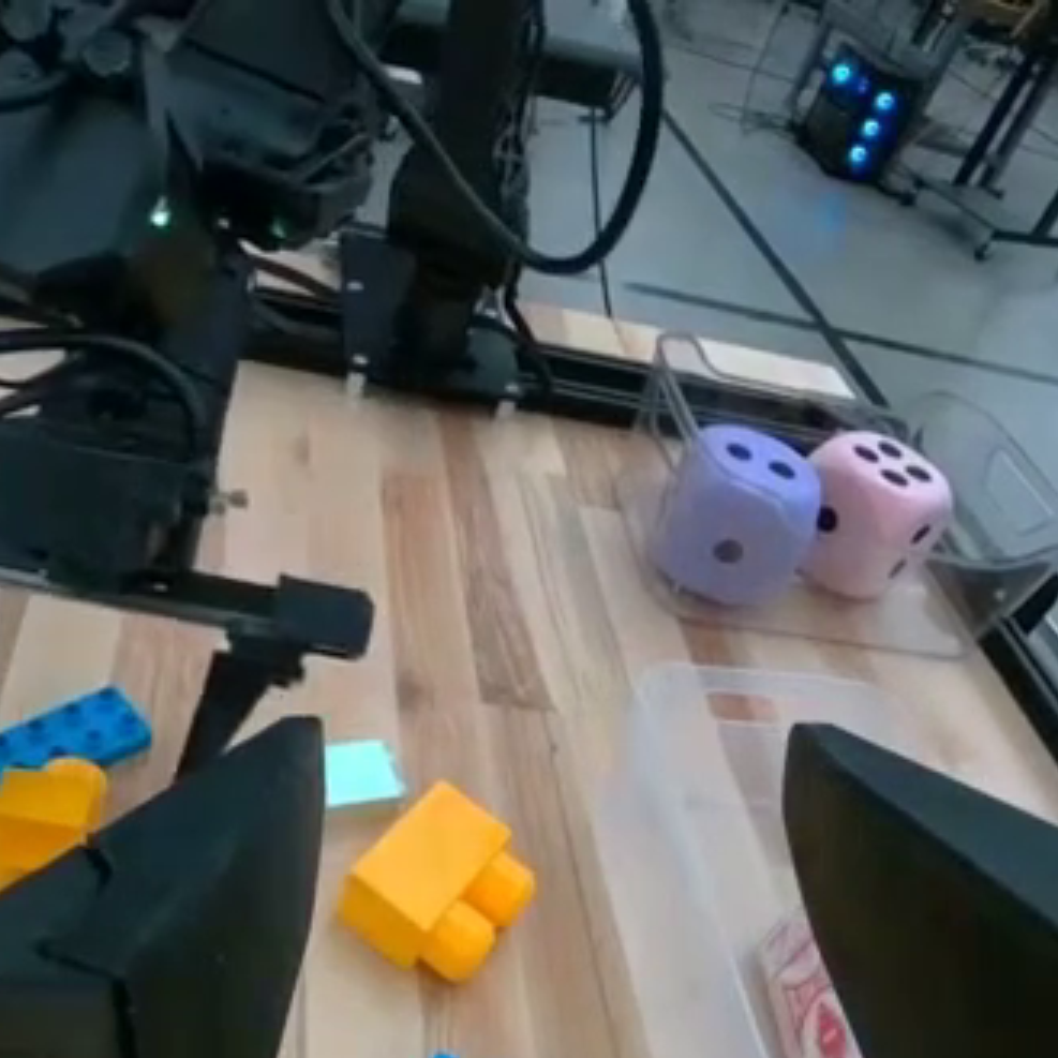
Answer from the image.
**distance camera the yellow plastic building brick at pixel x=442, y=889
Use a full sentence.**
From the lens, the yellow plastic building brick at pixel x=442, y=889 is about 40.1 cm away.

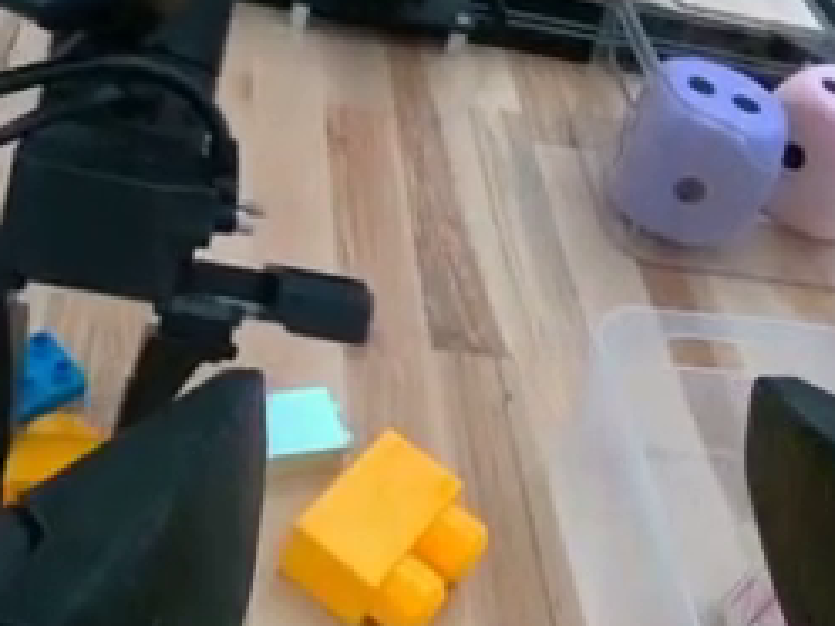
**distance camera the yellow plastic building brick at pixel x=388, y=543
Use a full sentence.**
From the lens, the yellow plastic building brick at pixel x=388, y=543 is about 40.1 cm away.

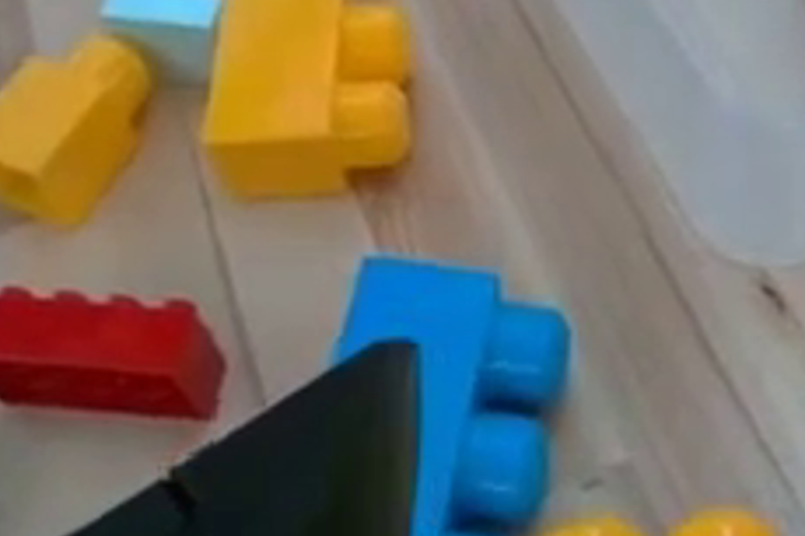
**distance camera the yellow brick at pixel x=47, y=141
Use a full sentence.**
From the lens, the yellow brick at pixel x=47, y=141 is about 34.0 cm away.

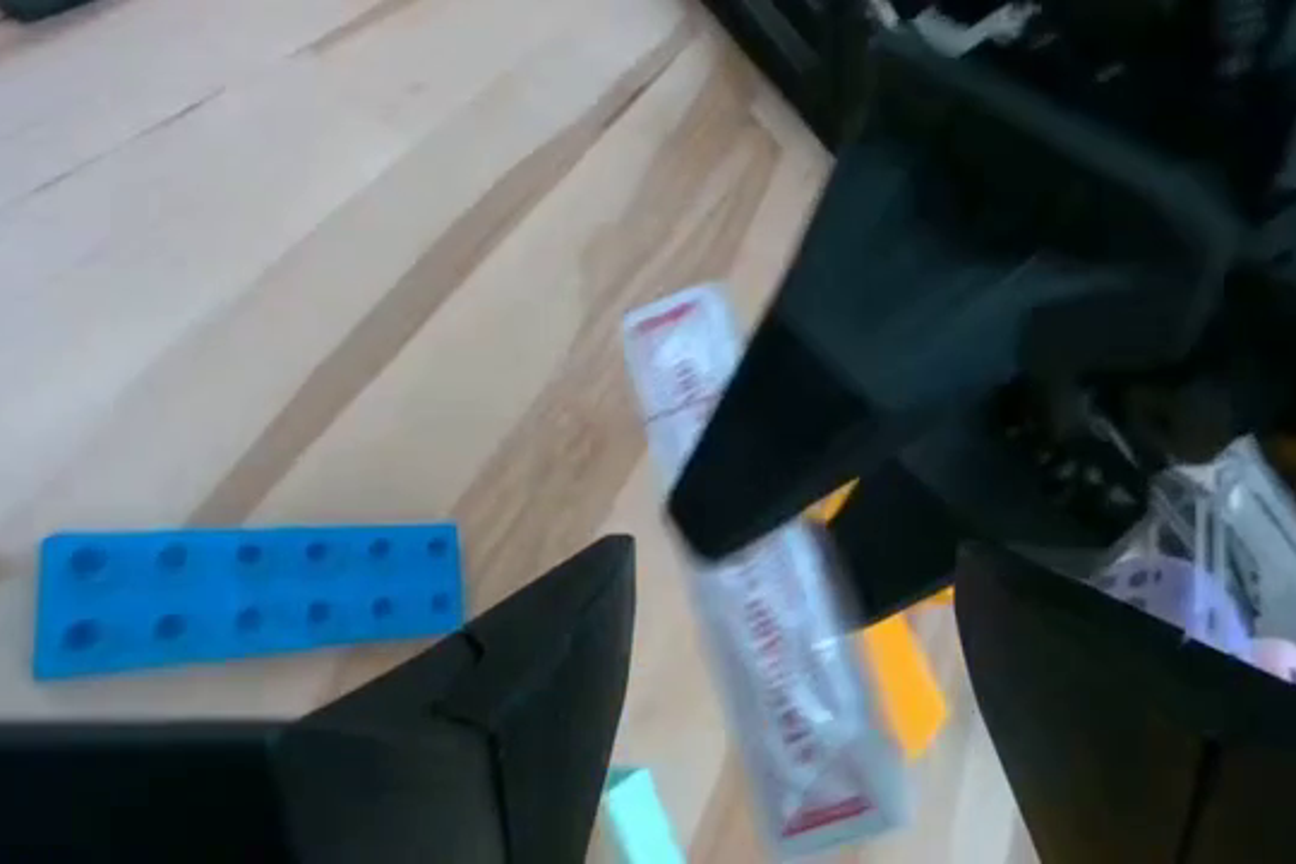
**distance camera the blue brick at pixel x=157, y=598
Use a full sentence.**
From the lens, the blue brick at pixel x=157, y=598 is about 18.3 cm away.

